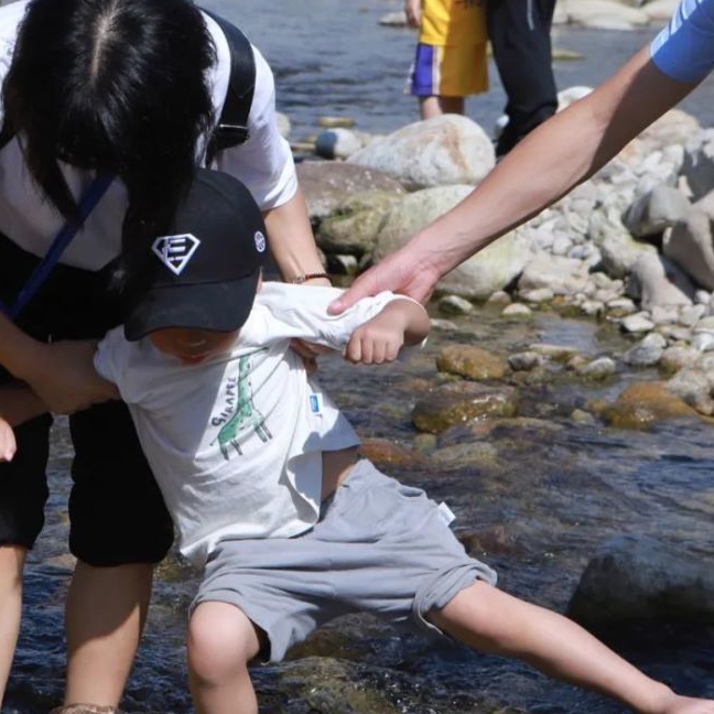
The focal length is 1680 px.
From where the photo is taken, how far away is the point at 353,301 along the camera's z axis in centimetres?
305

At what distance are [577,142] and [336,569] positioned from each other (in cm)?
91

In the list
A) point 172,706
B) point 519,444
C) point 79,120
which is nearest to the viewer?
point 79,120

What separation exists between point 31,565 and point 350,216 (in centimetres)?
370

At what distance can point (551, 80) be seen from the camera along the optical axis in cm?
823

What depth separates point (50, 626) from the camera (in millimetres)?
4063

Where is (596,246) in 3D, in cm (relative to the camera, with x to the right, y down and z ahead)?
(115, -53, 800)

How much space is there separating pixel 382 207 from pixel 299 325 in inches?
190

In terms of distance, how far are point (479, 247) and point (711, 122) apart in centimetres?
876

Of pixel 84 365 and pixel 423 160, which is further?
pixel 423 160

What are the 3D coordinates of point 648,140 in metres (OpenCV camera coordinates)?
(1.72, -1.28, 9.89)

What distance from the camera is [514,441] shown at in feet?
18.3

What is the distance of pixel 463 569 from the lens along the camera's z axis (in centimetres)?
313

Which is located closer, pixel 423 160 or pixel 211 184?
pixel 211 184

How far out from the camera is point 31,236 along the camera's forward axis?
2.97m

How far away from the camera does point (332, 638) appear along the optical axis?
4.05 meters

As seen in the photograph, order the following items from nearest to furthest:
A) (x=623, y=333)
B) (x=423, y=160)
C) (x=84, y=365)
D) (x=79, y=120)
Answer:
(x=79, y=120) < (x=84, y=365) < (x=623, y=333) < (x=423, y=160)

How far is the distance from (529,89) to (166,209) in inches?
218

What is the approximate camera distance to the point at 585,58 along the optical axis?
51.7ft

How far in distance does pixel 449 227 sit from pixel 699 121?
883 centimetres

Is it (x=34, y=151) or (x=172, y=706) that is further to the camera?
(x=172, y=706)

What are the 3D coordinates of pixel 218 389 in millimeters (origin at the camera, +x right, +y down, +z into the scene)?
(-249, 59, 3030)

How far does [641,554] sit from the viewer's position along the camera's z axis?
414 cm
